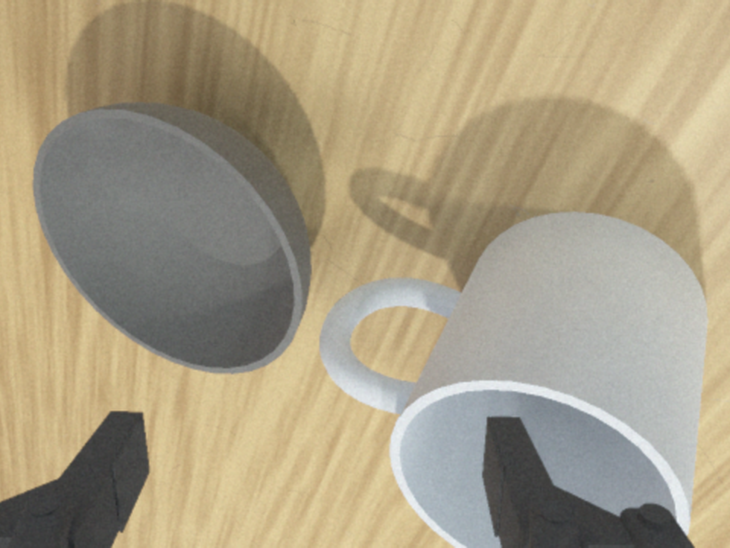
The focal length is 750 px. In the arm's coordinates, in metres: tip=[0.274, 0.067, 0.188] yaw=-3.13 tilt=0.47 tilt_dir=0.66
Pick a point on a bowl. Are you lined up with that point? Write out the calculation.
Bowl: pixel (175, 233)
Spot straight below the gripper: (493, 146)
Gap right in the picture: about -0.128 m
Gap up in the picture: about -0.066 m
Picture right, in the arm's axes = (cos(yaw), sin(yaw)) = (cos(-3.13), sin(-3.13)) = (-1.000, -0.012)
Picture up, in the arm's axes = (-sin(yaw), cos(yaw)) = (0.012, -1.000)
Move = gap right * picture right + gap up * picture up = -0.128 * (-1.000, -0.012) + (-0.066) * (0.012, -1.000) = (0.127, 0.068) m
Goal = tip + move = (0.274, 0.067) + (0.127, 0.068) = (0.401, 0.135) m
Length of the move = sqrt(0.127^2 + 0.068^2) = 0.144 m
Lined up (within 0.02 m)? 0.144 >= 0.02, so no
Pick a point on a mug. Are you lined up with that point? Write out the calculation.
Mug: pixel (551, 337)
Spot straight below the gripper: (493, 146)
Gap right in the picture: about 0.034 m
Gap up in the picture: about -0.016 m
Picture right, in the arm's axes = (cos(yaw), sin(yaw)) = (cos(-3.13), sin(-3.13)) = (-1.000, -0.012)
Picture up, in the arm's axes = (-sin(yaw), cos(yaw)) = (0.012, -1.000)
Move = gap right * picture right + gap up * picture up = 0.034 * (-1.000, -0.012) + (-0.016) * (0.012, -1.000) = (-0.034, 0.016) m
Goal = tip + move = (0.274, 0.067) + (-0.034, 0.016) = (0.240, 0.083) m
Length of the move = sqrt((-0.034)^2 + 0.016^2) = 0.038 m
Lined up (within 0.02 m)? 0.038 >= 0.02, so no
